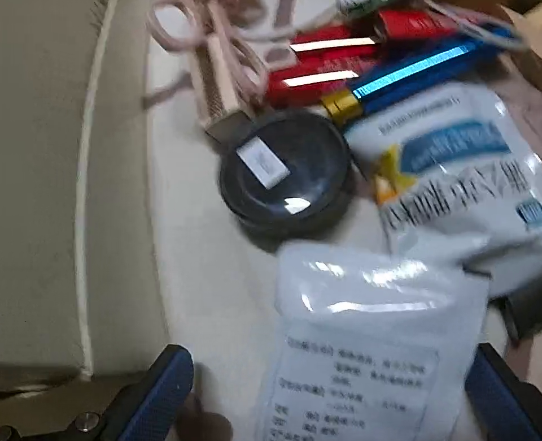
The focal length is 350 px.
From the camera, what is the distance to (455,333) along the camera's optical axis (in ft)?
0.286

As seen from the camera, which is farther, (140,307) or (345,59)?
(345,59)

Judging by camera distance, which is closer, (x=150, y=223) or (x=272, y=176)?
(x=272, y=176)

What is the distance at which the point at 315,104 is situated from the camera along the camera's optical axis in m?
0.145

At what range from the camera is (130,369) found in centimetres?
9.8

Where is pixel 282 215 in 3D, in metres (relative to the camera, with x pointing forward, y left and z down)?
(0.116, -0.004, -0.002)

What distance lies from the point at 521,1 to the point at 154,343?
0.218 meters

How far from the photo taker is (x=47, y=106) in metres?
0.095

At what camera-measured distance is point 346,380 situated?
9.2 cm

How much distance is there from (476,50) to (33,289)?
0.535 ft

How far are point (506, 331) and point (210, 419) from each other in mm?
113

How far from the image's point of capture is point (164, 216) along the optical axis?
14.8 centimetres

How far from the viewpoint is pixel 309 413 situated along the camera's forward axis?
0.093 meters

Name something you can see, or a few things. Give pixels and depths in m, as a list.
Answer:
- blue-and-white pouch (459, 181): 0.094 m
- round black tin (287, 178): 0.119 m
- white mask packet (363, 373): 0.091 m
- blue metallic tube (414, 73): 0.113 m

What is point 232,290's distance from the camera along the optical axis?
0.418 ft

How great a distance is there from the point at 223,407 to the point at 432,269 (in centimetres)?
8.9

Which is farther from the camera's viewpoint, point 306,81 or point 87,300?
point 306,81

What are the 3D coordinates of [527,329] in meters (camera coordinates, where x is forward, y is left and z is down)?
(0.086, -0.082, 0.034)
